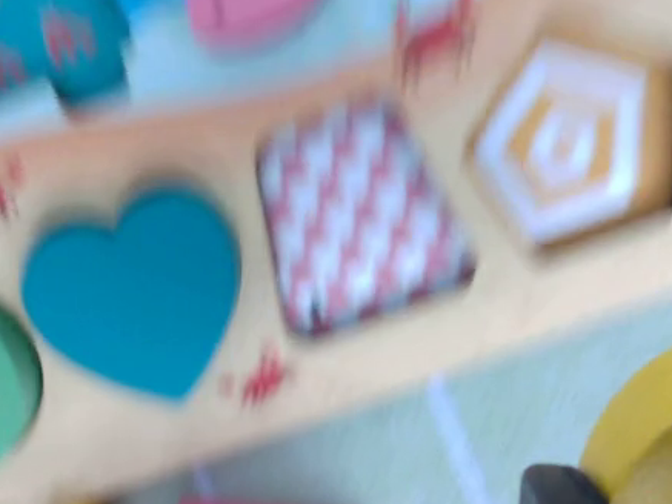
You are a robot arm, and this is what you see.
1. So if the teal heart at (x=134, y=286) were to go to where the board at (x=354, y=387) is, what's that move in the camera's left/right, up/down and forward/back? Answer in cm. Count right and down and forward as positive.
[3.7, 1.8, 1.0]
2. The gripper's maximum opening is 6 centimetres. Is the teal heart too wide to go between the fingers? Reply YES or NO.
NO.
